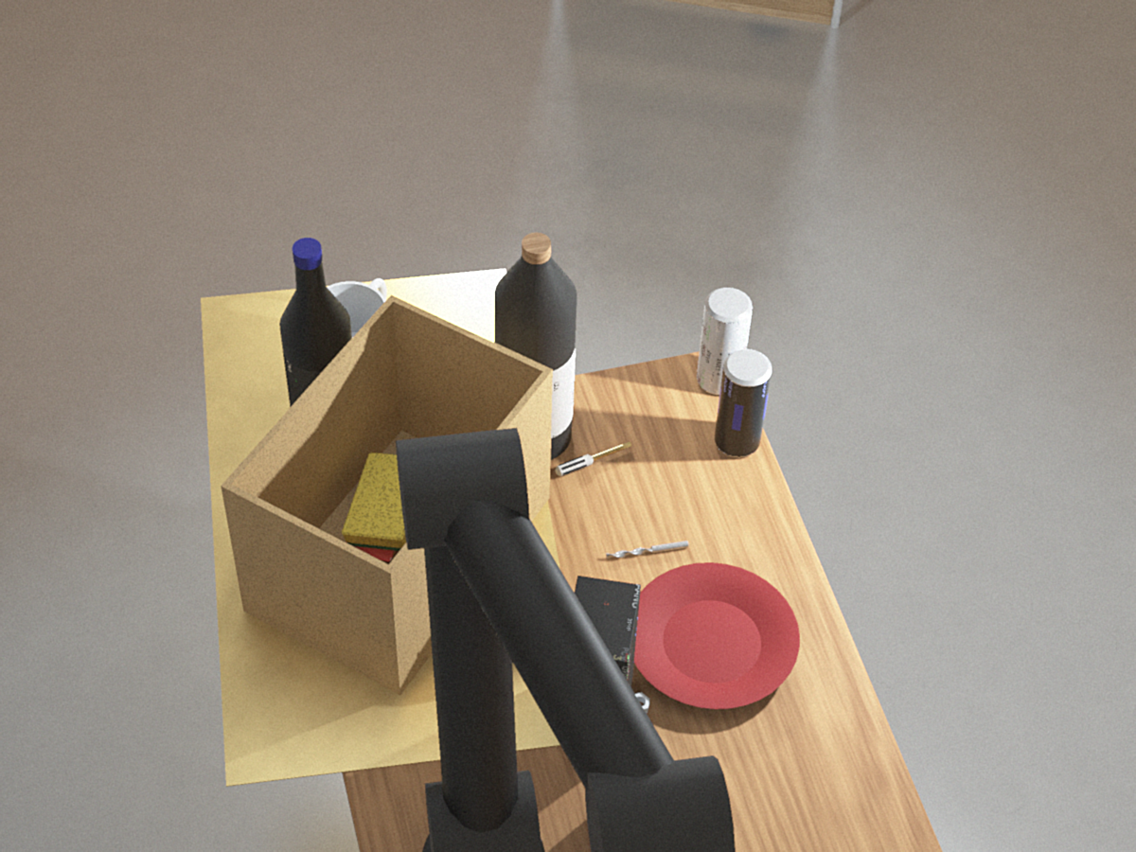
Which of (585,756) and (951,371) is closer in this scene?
(585,756)

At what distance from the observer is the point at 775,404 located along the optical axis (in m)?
3.211

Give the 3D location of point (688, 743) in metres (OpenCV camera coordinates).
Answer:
(0.123, 0.324, 2.059)

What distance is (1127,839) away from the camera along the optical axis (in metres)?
2.740

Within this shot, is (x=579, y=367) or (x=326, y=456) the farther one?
(x=579, y=367)

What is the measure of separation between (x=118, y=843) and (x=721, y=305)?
1130 millimetres

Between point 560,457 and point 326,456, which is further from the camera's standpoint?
point 560,457

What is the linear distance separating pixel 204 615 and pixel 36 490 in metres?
0.359

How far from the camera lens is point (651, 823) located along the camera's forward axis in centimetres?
148.6

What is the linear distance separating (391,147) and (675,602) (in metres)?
1.620

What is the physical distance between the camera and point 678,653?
2.122 metres

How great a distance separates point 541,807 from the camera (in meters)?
2.009

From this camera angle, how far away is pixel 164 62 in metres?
3.691

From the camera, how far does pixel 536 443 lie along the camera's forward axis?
6.993 ft

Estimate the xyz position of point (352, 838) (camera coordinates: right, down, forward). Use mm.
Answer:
(-290, 555, 2714)

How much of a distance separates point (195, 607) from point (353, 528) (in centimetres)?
86.8

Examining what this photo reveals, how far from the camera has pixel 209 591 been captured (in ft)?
9.713
